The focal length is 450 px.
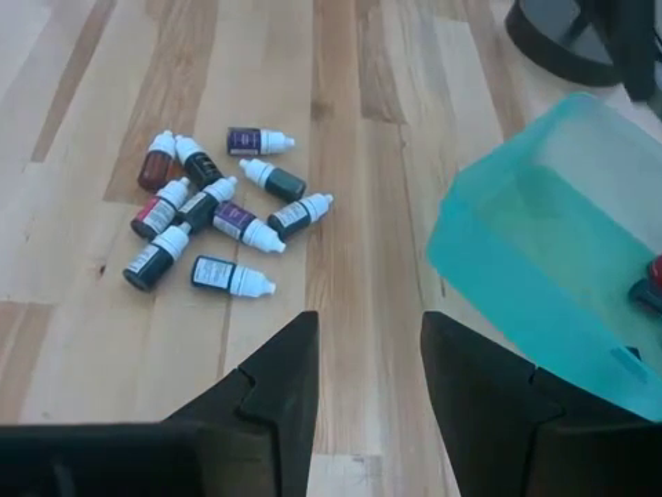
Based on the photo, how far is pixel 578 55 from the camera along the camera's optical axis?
0.458 metres

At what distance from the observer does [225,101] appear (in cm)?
35.7

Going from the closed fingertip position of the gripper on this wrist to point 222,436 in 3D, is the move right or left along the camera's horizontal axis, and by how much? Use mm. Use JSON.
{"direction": "left", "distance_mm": 20}

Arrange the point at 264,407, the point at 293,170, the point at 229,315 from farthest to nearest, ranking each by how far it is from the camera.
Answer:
1. the point at 293,170
2. the point at 229,315
3. the point at 264,407

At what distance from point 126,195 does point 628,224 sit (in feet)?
1.270

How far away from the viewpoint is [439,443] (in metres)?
0.247

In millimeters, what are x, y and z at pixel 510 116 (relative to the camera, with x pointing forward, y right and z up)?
(422, 169, 124)

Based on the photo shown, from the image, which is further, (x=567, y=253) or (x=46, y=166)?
(x=567, y=253)

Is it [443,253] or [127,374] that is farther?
[443,253]

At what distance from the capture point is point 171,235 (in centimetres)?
26.4

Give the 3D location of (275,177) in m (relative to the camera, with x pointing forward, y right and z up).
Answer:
(0.303, -0.038, 0.048)

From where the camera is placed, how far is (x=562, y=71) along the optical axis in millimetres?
472

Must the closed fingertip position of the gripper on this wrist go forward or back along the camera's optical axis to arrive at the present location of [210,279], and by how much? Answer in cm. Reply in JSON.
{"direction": "forward", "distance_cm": 14.7}

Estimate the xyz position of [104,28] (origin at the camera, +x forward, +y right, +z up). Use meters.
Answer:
(0.376, -0.192, 0.186)

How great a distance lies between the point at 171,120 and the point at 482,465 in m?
0.326

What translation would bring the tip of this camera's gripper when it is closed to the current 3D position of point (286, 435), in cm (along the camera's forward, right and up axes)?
(-4.3, -1.6, -0.8)

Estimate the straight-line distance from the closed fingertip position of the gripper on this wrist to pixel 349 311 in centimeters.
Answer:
17.2

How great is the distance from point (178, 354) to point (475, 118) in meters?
0.324

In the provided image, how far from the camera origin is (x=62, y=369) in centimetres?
22.9

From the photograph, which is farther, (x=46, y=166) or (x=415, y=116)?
(x=415, y=116)

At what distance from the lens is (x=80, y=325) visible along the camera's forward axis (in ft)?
0.797

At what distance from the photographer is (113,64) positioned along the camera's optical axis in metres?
0.355

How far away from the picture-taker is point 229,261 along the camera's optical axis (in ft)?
0.924

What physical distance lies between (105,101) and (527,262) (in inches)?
12.30

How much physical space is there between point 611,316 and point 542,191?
0.372 ft

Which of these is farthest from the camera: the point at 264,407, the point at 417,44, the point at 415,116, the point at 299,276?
the point at 417,44

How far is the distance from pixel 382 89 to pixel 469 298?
0.212 meters
